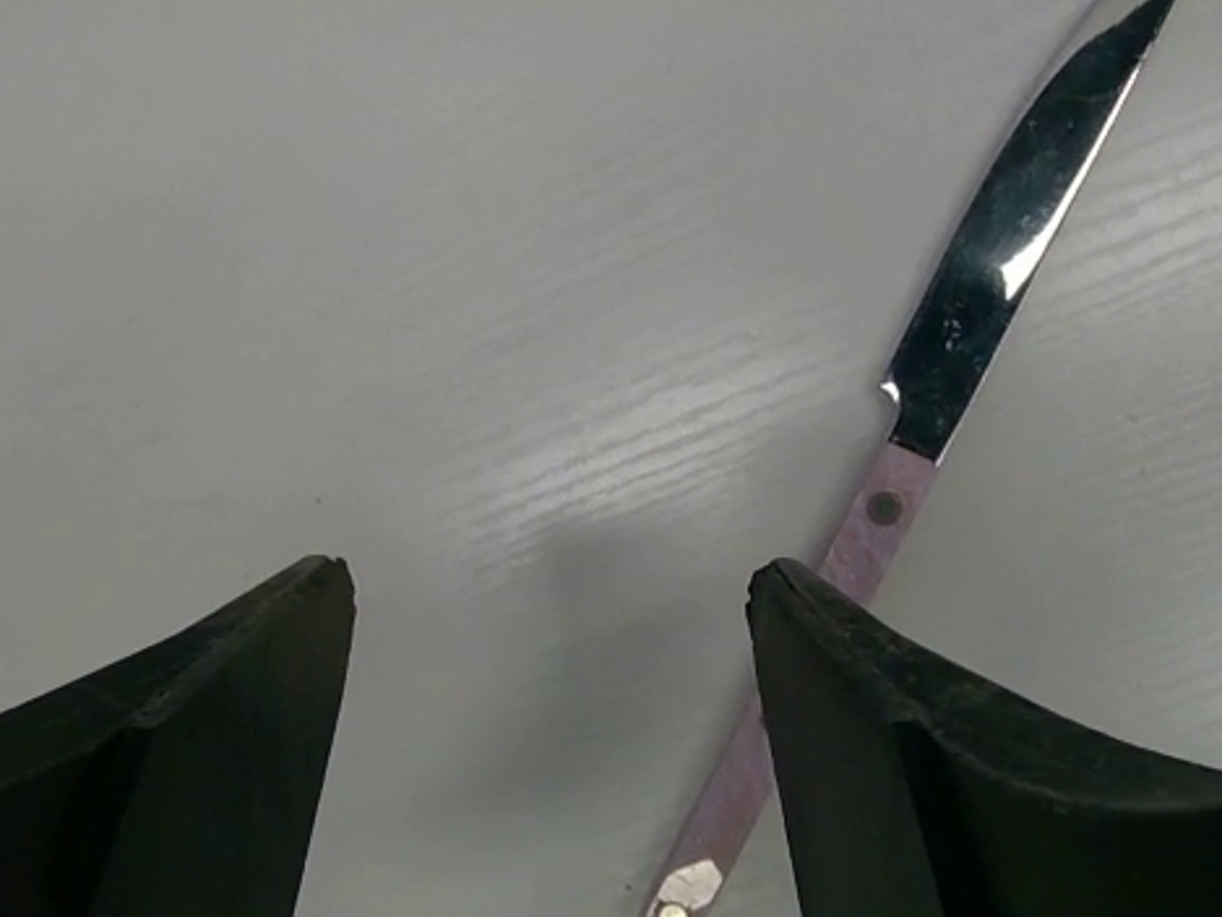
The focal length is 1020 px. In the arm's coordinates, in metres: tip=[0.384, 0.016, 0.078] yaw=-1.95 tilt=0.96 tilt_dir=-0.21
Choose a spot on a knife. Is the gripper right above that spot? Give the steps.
Knife: pixel (1035, 175)
Where the gripper would land: (627, 557)
Offset right in the picture: about 0.081 m
Offset up in the picture: about 0.074 m
Picture right, in the arm's axes = (cos(yaw), sin(yaw)) = (cos(-1.95), sin(-1.95)) = (-0.370, -0.929)
Picture up, in the arm's axes = (-sin(yaw), cos(yaw)) = (0.929, -0.370)
Move = offset right * picture right + offset up * picture up = 0.081 * (-0.370, -0.929) + 0.074 * (0.929, -0.370) = (0.039, -0.103) m
New position = tip + move = (0.384, 0.016) + (0.039, -0.103) = (0.423, -0.087) m
Length of the move = sqrt(0.039^2 + (-0.103)^2) = 0.110 m
Lined up (within 0.02 m)? 0.110 >= 0.02, so no
